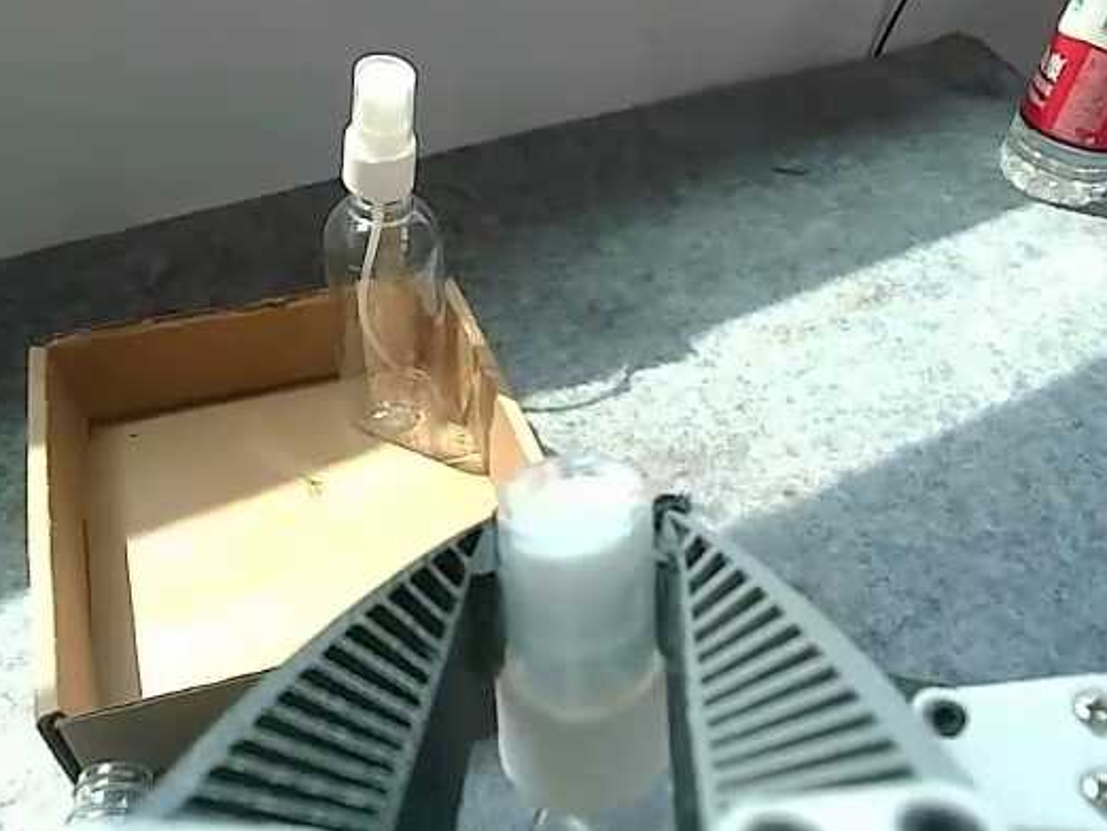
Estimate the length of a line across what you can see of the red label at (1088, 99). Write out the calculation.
Physical span: about 5.0 cm
Endpoints: (1075, 144), (1103, 49)
Span in the image = sqrt((1103 - 1075)^2 + (144 - 49)^2) = 99 px
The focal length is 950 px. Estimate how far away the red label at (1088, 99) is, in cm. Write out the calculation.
Depth = focal length * physical span / span in the image = 950 * 5.0 / 99 = 48.0 cm
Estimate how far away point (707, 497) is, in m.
0.368
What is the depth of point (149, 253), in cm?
44.7
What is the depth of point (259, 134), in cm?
46.3
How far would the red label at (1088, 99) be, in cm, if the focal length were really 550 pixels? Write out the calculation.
Depth = focal length * physical span / span in the image = 550 * 5.0 / 99 = 27.8 cm
